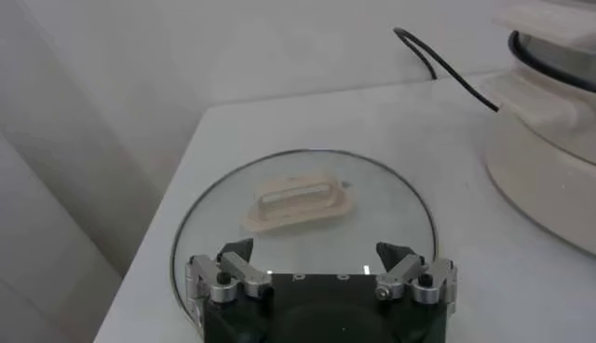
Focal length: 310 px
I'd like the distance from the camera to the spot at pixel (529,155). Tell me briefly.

Looking through the camera, the spot at pixel (529,155) is about 29.5 cm away.

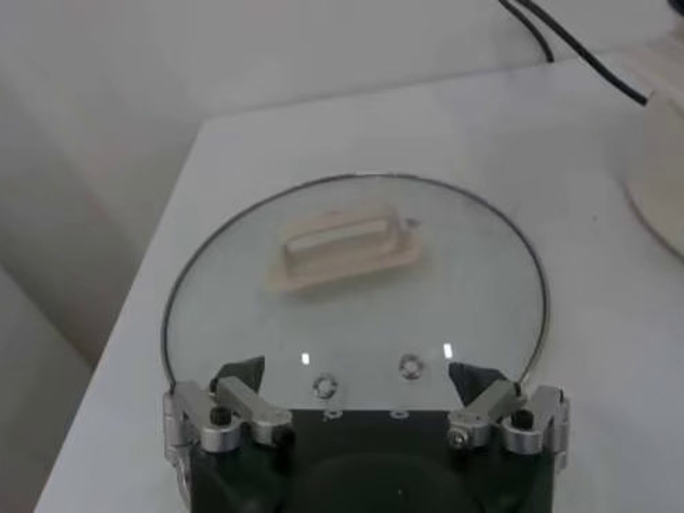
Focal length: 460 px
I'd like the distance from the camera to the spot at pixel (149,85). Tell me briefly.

Looking through the camera, the spot at pixel (149,85) is about 57.3 cm away.

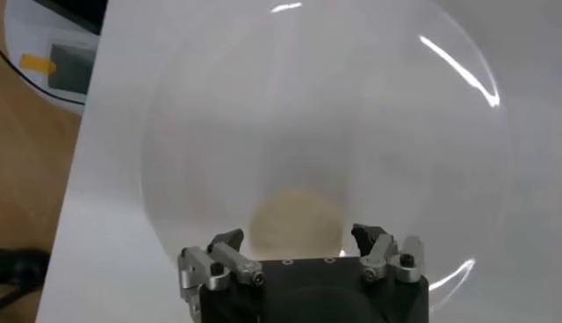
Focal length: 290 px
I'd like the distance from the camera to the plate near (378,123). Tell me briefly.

Looking through the camera, the plate near (378,123) is about 26.6 cm away.

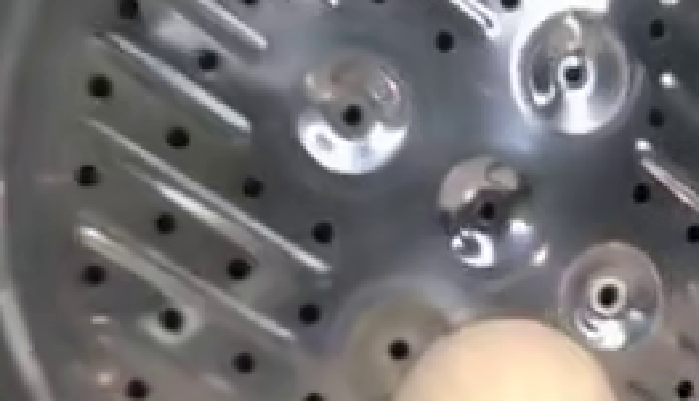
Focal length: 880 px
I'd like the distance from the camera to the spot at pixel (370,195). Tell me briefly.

Looking through the camera, the spot at pixel (370,195) is about 26.9 cm away.

